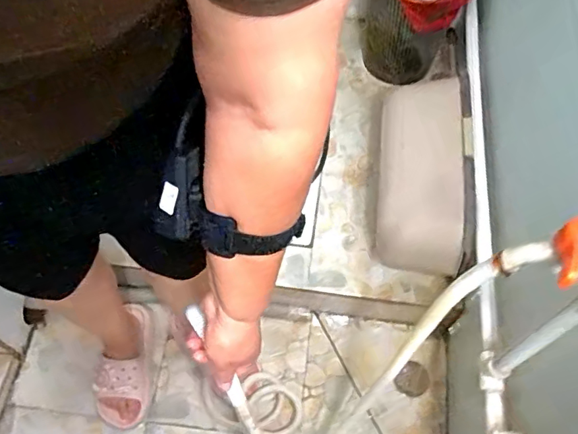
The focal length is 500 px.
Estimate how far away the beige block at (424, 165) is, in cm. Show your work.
Edge pixels: (422, 82), (421, 274)
True size ≈ 37.7 cm
Size in the image = √((422 − 421)² + (274 − 82)²) = 192 px
Distance from the camera = focal length × true size ÷ size in the image = 500 × 37.7 ÷ 192 = 98.2 cm
